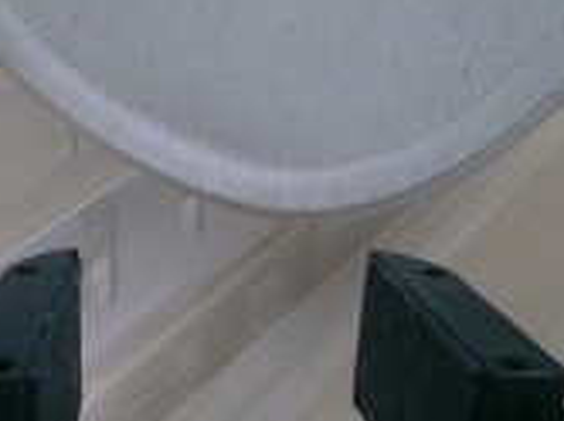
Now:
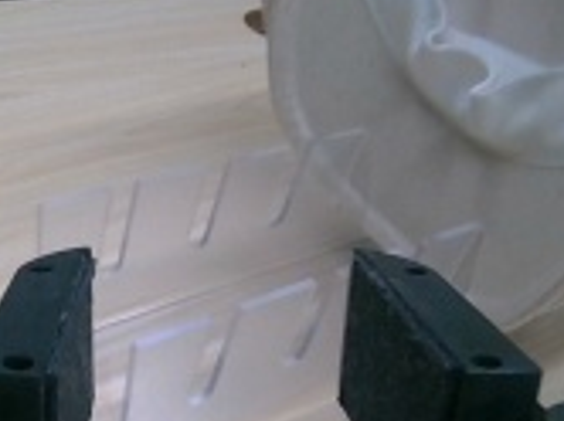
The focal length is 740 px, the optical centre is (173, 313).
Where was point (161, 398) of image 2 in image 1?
out of view
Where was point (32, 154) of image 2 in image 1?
out of view
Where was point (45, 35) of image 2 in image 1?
out of view
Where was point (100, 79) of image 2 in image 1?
out of view
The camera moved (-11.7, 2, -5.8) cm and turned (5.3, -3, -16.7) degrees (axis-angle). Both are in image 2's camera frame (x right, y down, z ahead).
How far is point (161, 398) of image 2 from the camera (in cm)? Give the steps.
Same point in image 1: out of view, so can't triangulate
Estimated depth ≈ 22.7 cm
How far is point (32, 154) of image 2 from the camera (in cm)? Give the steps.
Same point in image 1: out of view, so can't triangulate
Estimated depth ≈ 36.7 cm
